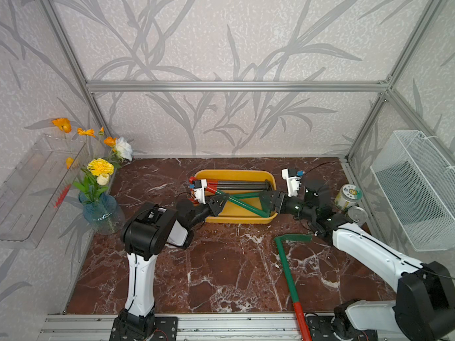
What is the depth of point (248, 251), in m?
0.920
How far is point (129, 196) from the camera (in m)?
1.087
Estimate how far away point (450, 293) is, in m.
0.433
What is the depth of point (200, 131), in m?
1.165
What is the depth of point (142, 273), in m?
0.591
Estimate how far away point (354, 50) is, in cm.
88.7
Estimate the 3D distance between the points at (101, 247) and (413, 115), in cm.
123.5
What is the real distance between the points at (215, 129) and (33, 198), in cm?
74.5
